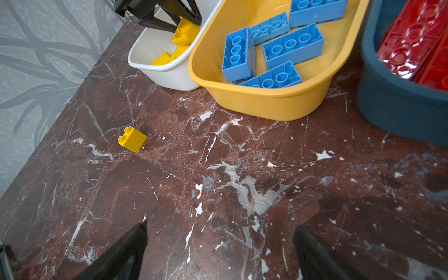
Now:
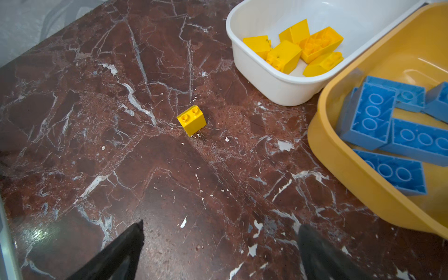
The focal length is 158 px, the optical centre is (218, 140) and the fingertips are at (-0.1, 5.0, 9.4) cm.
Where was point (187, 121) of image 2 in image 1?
[124, 140]
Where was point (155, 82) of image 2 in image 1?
[108, 130]
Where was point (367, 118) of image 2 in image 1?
[233, 56]
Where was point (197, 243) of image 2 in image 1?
[157, 229]
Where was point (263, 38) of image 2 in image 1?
[164, 53]
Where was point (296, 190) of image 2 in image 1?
[221, 142]
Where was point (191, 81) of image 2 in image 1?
[132, 114]
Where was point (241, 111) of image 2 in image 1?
[169, 112]
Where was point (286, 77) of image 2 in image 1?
[166, 65]
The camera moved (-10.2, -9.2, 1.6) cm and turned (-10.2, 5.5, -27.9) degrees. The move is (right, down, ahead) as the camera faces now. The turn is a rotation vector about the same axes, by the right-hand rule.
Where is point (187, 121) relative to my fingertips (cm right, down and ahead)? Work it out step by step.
Match in image 1: (124, 140)
Lens distortion: small
Without the rotation = (124, 140) rotated by (10.2, -5.5, 27.9) degrees = (118, 59)
Parallax in x = 118 - 187 = -69 px
Pixels from centre = 118 - 218 = -100 px
Depth = (focal length * move right - pixels from centre * move ahead) / parallax = (158 * (-10.2) - (-100) * 1.6) / (-69) = (-1611.6 - (-160)) / (-69) = -1451.6 / (-69) = 21.0 cm
Right of the camera ~ -4.1 cm
Down from the camera ~ -2.3 cm
From the fingertips = (right, down, depth) - fingertips = (-4.1, -2.3, 21.0) - (-0.1, 5.0, 9.4) = (-4.0, -7.3, 11.6) cm
Would the fingertips close on that exact spot? no
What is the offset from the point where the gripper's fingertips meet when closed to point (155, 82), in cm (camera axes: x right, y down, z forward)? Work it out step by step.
Match in image 1: (108, 130)
Lens distortion: small
Without the rotation = (108, 130) rotated by (10.2, -5.5, 27.9) degrees = (104, 38)
Parallax in x = 104 - 155 = -51 px
Pixels from centre = 104 - 218 = -114 px
Depth = (focal length * move right - pixels from centre * move ahead) / parallax = (158 * (-10.2) - (-114) * 1.6) / (-51) = (-1611.6 - (-182.4)) / (-51) = -1429.2 / (-51) = 28.0 cm
Right of the camera ~ -11.0 cm
Down from the camera ~ -9.6 cm
From the fingertips = (right, down, depth) - fingertips = (-11.0, -9.6, 28.0) - (-0.1, 5.0, 9.4) = (-10.9, -14.6, 18.6) cm
Would the fingertips close on that exact spot? no
